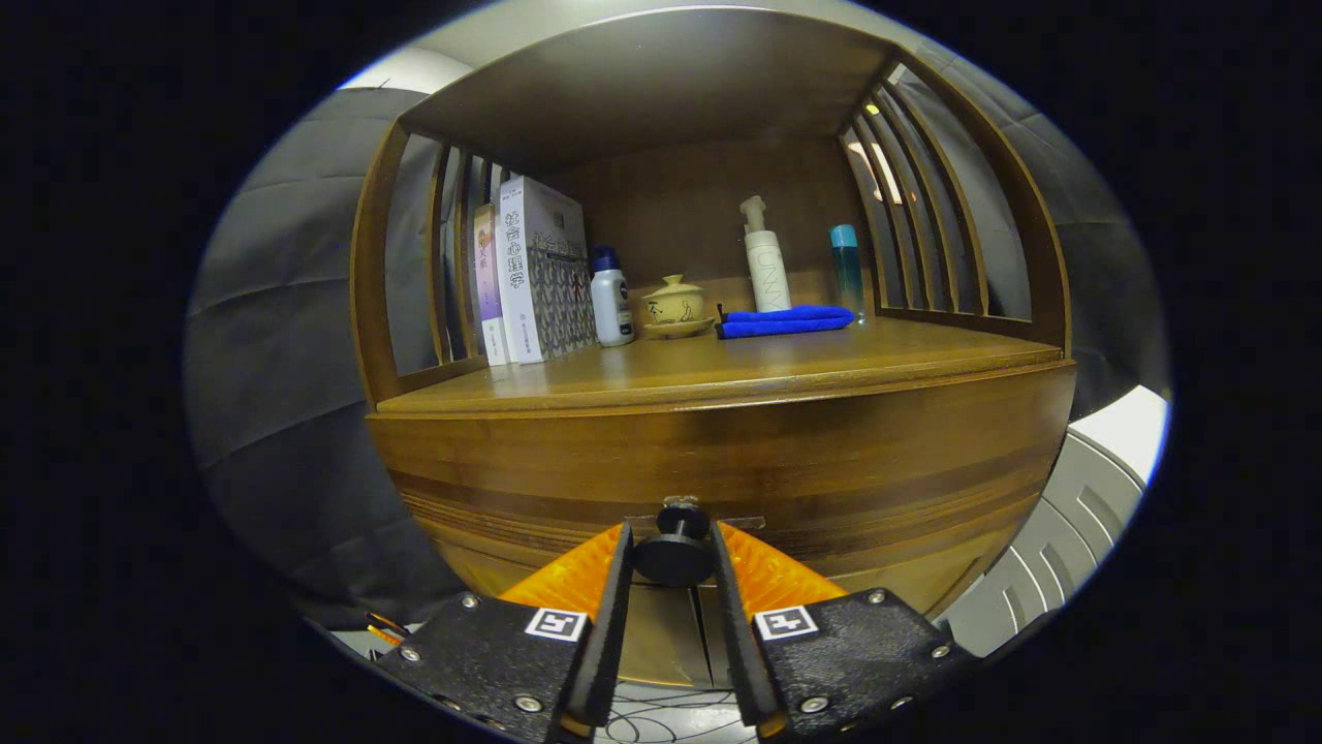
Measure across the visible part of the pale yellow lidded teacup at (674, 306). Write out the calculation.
True size: about 7.7 cm
Edge pixels: (641, 309), (706, 304)
Size in pixels = sqrt((706 - 641)^2 + (309 - 304)^2) = 65 px
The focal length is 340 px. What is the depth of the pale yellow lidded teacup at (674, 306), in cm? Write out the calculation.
Depth = focal length * true size / size in pixels = 340 * 7.7 / 65 = 40.3 cm
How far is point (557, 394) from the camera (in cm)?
17.9
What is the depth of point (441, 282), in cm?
29.8
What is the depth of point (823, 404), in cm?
14.1
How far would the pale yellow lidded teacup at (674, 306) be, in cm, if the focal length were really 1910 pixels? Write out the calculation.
Depth = focal length * true size / size in pixels = 1910 * 7.7 / 65 = 226.3 cm
